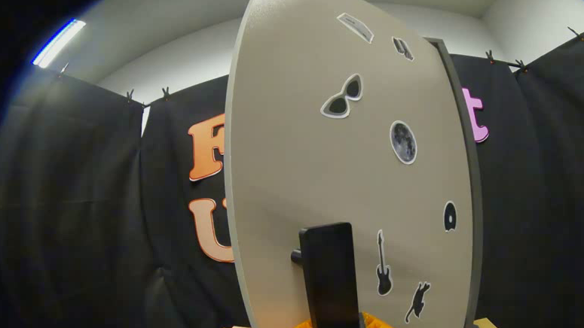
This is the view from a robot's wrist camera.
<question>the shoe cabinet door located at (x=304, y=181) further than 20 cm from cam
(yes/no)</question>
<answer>no</answer>
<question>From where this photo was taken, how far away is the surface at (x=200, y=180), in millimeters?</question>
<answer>~927 mm</answer>
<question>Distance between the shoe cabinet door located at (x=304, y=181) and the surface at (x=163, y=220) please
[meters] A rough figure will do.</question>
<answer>~0.99 m</answer>
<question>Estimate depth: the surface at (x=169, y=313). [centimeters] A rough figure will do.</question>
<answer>~76 cm</answer>
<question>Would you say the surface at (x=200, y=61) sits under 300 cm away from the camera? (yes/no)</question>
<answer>yes</answer>
